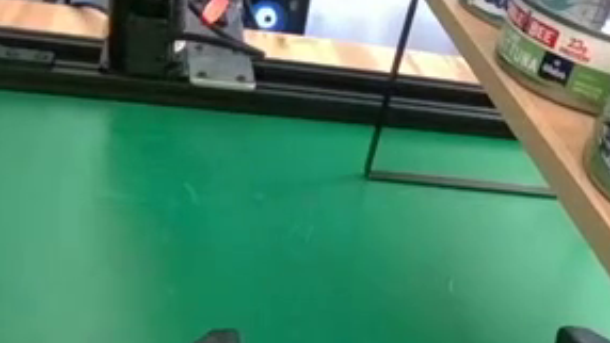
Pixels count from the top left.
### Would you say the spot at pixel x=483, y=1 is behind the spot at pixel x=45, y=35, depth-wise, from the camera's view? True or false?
False

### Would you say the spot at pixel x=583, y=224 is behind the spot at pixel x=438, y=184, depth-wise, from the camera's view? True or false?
False

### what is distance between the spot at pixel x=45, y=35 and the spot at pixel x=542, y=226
41.4 cm

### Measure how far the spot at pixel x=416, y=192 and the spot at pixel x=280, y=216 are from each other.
11.2 cm

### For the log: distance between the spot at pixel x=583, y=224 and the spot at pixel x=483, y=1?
17.7 cm

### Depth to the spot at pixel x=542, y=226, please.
49.3 cm

